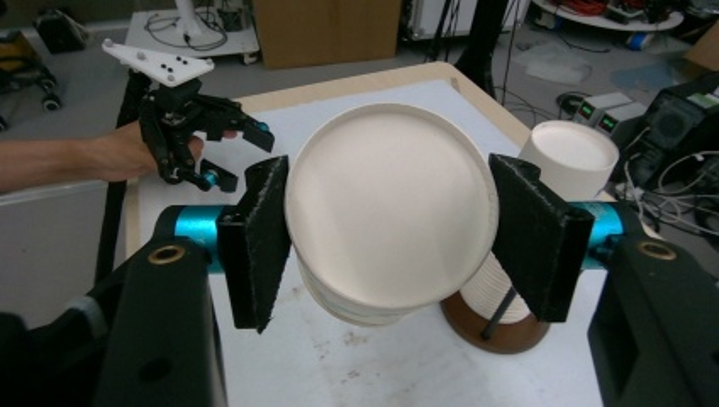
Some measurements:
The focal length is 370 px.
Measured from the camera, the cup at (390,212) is 99mm away.
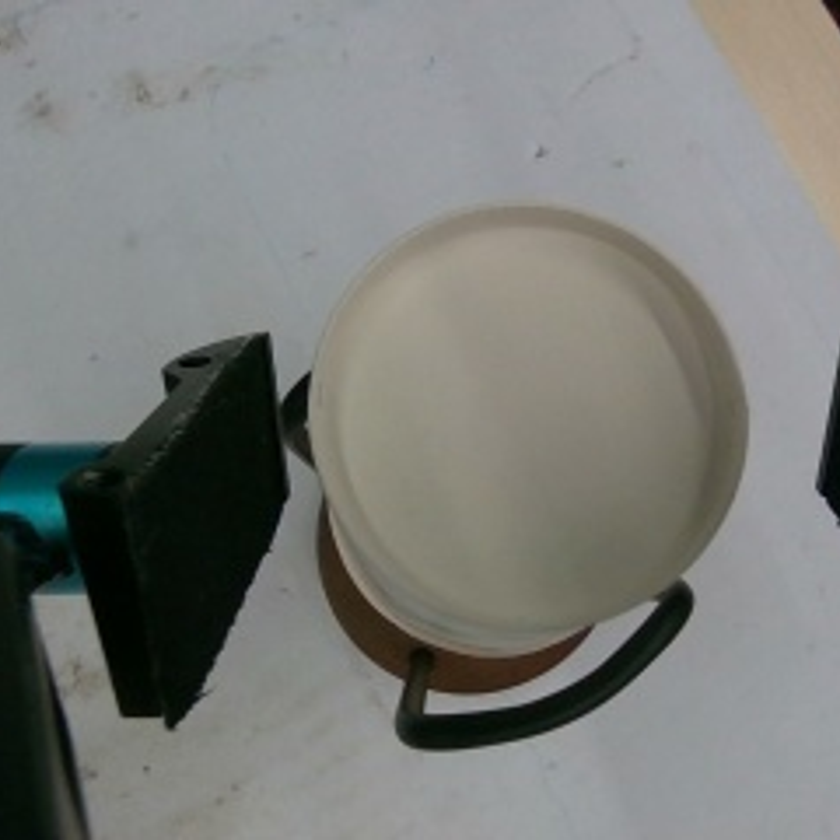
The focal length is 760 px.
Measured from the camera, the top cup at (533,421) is 104mm away.
